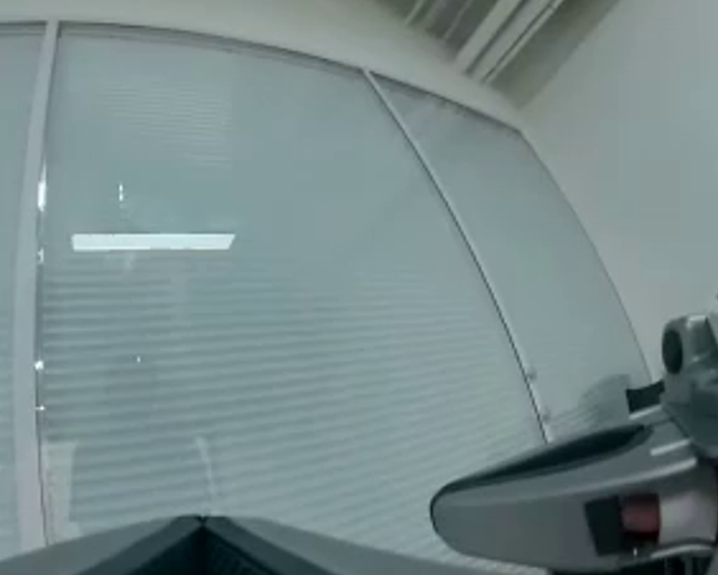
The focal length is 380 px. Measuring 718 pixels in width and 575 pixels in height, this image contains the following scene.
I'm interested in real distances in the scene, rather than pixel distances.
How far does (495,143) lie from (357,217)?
3.571ft

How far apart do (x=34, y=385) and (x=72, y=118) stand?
58.1 centimetres

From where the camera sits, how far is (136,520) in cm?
37.7

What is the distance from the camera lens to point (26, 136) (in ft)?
1.745

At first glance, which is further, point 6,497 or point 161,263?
point 161,263

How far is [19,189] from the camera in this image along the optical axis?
0.476 meters

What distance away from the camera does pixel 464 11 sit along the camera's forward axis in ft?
7.150

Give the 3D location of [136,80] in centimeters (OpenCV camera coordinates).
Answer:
(-48.9, -52.6, 76.9)

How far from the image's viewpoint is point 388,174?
1081mm

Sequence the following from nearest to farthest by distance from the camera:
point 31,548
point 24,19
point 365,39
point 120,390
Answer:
point 31,548
point 120,390
point 24,19
point 365,39

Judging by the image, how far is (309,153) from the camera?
0.940 metres

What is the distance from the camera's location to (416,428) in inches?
28.16

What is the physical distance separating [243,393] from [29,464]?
1.067 feet

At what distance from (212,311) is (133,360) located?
15.5 centimetres

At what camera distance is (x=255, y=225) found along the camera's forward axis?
2.398ft

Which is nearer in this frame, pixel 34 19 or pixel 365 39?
pixel 34 19

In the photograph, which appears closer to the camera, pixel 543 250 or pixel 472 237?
pixel 472 237

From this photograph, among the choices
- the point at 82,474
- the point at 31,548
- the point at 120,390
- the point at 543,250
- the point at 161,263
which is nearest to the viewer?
the point at 31,548

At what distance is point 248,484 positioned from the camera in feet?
1.609

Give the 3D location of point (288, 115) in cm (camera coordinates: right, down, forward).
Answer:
(-16.0, -45.7, 98.8)

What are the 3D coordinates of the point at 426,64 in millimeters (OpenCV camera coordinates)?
(375, -1043, 1828)

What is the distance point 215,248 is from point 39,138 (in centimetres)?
42.0

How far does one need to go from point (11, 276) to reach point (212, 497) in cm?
45.3
